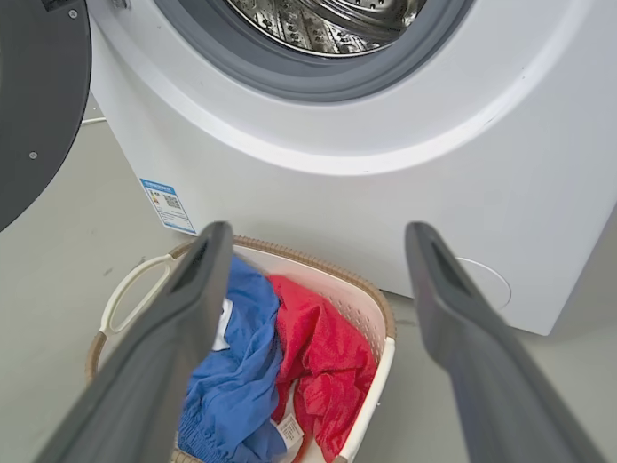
is the spot at pixel (x=515, y=219) closer than 56cm to the camera
Yes.
Find the distance between the spot at pixel (x=294, y=300) and the camera. I need it in cm.
The depth is 49cm.
Is the spot at pixel (x=323, y=193) or the spot at pixel (x=28, y=14) the nearer one?
Should be the spot at pixel (x=28, y=14).
Find the depth of the spot at pixel (x=185, y=55). I need it in cm.
The depth is 48cm.
The spot at pixel (x=243, y=166) is how far from the camera? I need it in cm.
Somewhere near 54cm.
Between the spot at pixel (x=28, y=14) and the spot at pixel (x=243, y=166), what's the distance? I need it in cm.
Around 26cm.
Please compute the straight-line distance between the spot at pixel (x=294, y=300) and the spot at pixel (x=515, y=219). I need it in cm.
About 24cm apart.
the spot at pixel (x=576, y=371) further than 80cm from cam
No.
